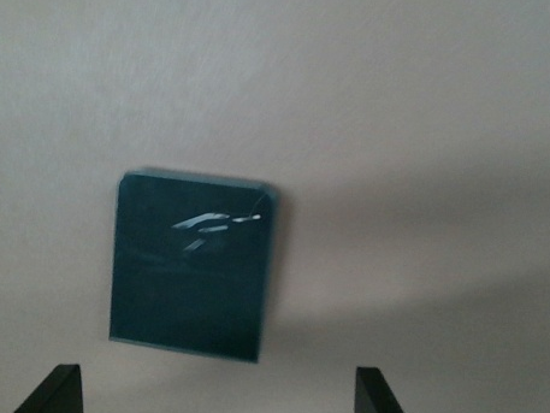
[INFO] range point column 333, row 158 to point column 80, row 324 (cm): 15.1
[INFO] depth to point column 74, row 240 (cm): 22.5
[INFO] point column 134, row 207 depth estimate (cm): 20.8
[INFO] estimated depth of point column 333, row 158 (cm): 21.2
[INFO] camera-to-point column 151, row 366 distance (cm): 23.2
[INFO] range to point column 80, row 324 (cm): 23.1
